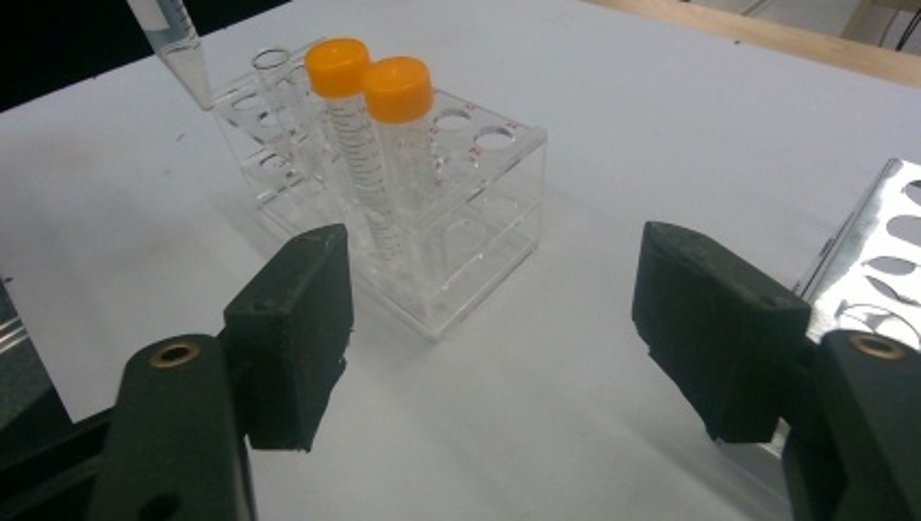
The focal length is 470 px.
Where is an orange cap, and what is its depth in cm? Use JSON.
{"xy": [394, 81], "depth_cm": 13.8}
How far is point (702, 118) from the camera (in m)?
0.320
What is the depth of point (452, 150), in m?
0.199
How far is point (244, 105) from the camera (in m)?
0.234
